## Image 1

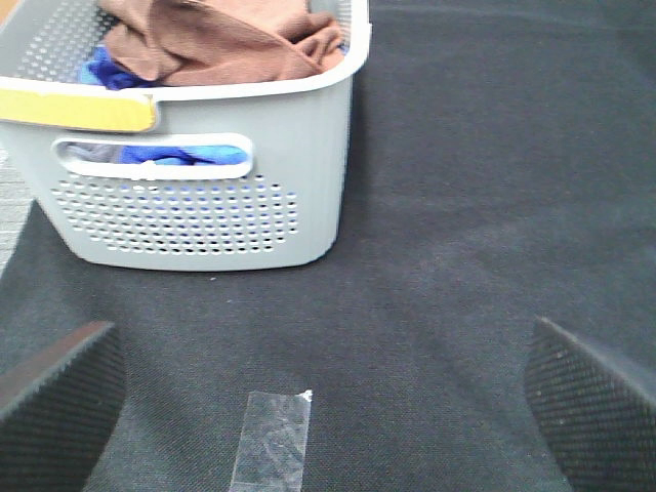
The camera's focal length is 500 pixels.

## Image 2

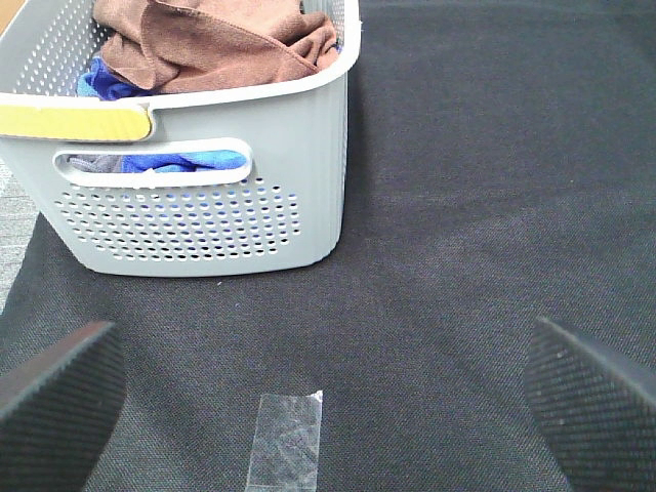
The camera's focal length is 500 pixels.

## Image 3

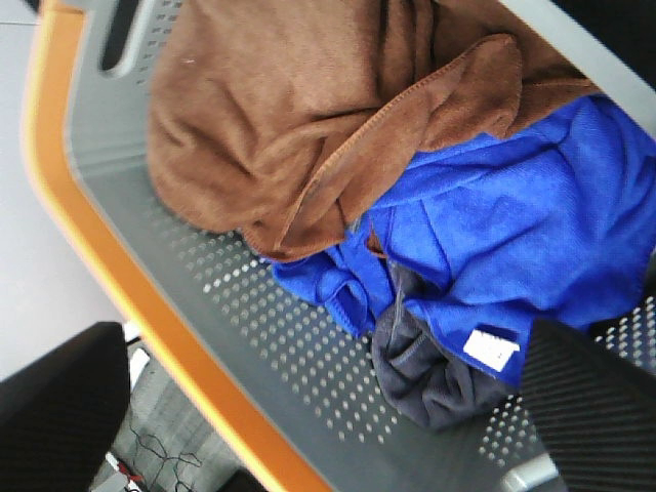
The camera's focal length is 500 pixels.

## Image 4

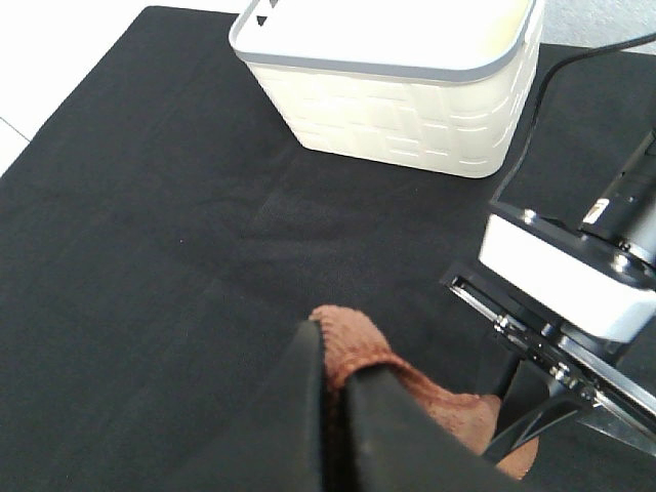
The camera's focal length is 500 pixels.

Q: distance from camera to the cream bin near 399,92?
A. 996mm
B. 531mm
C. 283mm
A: B
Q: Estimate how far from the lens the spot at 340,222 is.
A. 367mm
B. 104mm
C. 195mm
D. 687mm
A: D
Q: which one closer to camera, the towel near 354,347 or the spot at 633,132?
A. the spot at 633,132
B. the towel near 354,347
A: B
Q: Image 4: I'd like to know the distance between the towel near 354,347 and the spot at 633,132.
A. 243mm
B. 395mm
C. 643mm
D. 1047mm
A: C
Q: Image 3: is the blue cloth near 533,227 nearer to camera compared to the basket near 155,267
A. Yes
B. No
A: A
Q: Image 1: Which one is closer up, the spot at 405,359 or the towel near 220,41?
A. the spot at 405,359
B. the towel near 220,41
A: A
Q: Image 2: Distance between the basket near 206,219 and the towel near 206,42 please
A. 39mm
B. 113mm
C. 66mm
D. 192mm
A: D
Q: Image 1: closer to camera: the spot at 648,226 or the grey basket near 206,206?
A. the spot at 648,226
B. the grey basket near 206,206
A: B
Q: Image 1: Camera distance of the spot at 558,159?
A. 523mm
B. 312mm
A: A
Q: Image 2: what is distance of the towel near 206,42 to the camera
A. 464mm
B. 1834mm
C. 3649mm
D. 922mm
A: A
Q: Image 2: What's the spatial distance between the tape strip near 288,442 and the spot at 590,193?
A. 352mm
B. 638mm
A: A
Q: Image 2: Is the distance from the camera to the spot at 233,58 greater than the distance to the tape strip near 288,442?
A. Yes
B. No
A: A
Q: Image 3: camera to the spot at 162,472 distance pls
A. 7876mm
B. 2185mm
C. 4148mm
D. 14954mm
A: B
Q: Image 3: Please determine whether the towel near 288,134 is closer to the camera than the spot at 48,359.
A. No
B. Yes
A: A
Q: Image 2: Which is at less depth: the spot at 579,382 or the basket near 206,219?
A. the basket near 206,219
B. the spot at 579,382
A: B
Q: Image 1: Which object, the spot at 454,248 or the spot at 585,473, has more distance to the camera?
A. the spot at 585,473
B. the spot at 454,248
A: B
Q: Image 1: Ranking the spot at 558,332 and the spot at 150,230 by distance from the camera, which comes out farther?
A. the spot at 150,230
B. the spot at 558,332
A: A
